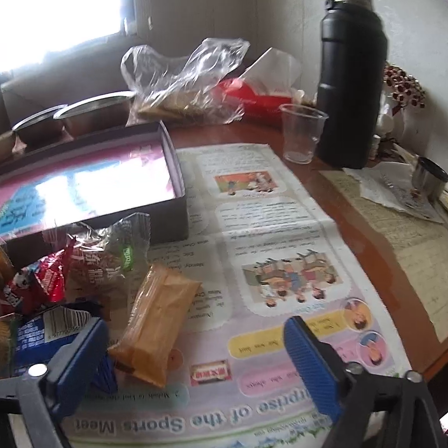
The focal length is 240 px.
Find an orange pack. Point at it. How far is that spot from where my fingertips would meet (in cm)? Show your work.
Where the fingertips would meet: at (199, 319), depth ≈ 12.9 cm
Orange pack: at (157, 320), depth ≈ 12.6 cm
Forward = object depth − fingertip depth = 12.6 − 12.9 = -0.3 cm
Right of the fingertips ≈ -2.3 cm
Down from the fingertips ≈ 0.0 cm
Total distance = √(forward² + right² + down²) = √((-0.3)² + (-2.3)² + 0.0²) = 2.3 cm
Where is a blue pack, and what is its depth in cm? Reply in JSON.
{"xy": [40, 339], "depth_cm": 11.1}
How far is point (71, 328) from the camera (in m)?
0.116
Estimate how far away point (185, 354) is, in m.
0.131
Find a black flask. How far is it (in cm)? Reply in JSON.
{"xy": [352, 82], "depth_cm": 19.9}
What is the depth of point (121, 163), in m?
0.283
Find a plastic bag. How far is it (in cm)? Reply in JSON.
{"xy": [184, 82], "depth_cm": 30.2}
